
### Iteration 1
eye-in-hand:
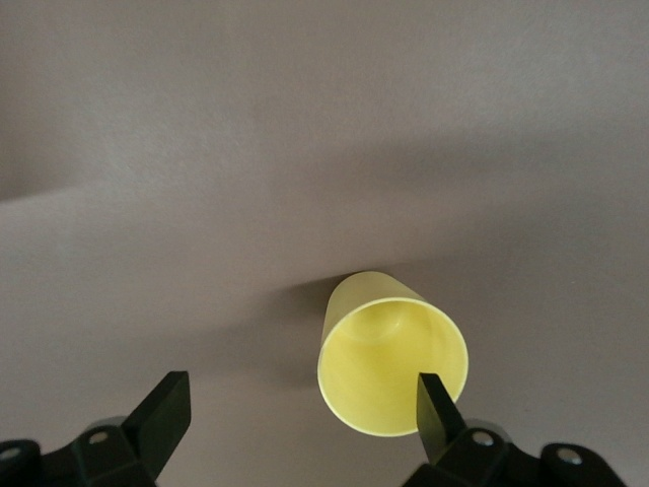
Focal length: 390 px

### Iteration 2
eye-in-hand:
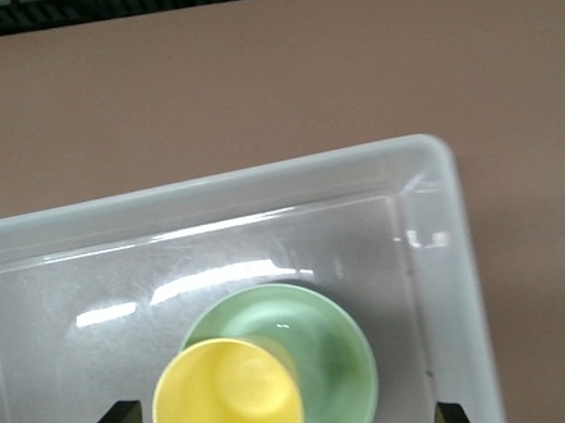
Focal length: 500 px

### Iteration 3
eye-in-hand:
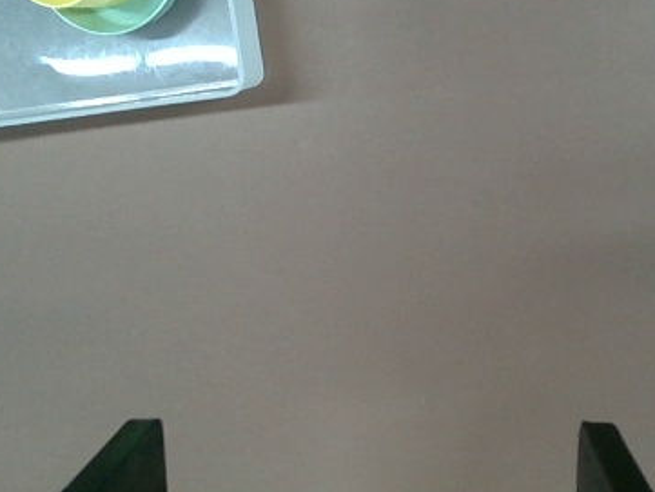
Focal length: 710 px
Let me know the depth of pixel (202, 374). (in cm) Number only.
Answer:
68.6
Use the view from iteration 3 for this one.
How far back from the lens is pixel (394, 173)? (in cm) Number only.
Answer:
61.7
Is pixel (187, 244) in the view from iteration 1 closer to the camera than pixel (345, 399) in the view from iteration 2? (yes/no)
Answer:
Yes.
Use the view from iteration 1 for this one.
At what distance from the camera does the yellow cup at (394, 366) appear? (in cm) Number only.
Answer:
25.0
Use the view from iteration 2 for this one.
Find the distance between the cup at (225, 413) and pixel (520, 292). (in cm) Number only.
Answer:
21.3
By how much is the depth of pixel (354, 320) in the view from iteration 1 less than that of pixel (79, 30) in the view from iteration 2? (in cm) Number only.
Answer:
9.6
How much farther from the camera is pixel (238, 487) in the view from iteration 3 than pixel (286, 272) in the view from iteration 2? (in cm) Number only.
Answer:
36.5
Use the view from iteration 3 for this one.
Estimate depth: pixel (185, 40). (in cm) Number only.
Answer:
62.6
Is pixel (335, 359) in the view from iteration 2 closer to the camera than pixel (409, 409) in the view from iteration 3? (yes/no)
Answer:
Yes.
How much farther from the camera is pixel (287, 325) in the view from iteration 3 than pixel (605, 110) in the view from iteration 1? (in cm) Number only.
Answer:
41.0
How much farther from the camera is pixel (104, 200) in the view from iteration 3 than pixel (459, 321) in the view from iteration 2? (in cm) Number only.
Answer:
41.3
